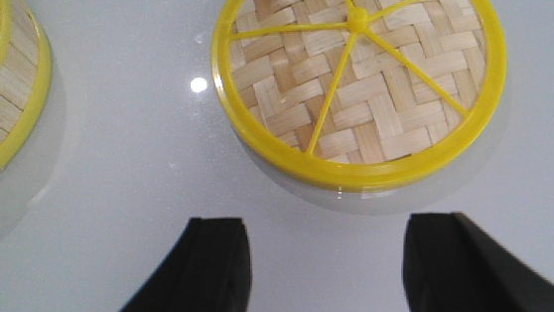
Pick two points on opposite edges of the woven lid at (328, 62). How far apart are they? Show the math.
True size ≈ 21.4 cm
Edges: (212, 62), (503, 62)
Size in the image = 503 - 212 = 291 px
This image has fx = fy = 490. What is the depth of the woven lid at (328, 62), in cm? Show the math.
Depth = focal length × true size / size in the image = 490 × 21.4 / 291 = 36.0 cm
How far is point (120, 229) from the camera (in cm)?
33.2
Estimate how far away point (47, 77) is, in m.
0.374
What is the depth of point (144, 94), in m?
0.376
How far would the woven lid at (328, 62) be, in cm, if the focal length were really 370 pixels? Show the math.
Depth = focal length × true size / size in the image = 370 × 21.4 / 291 = 27.2 cm
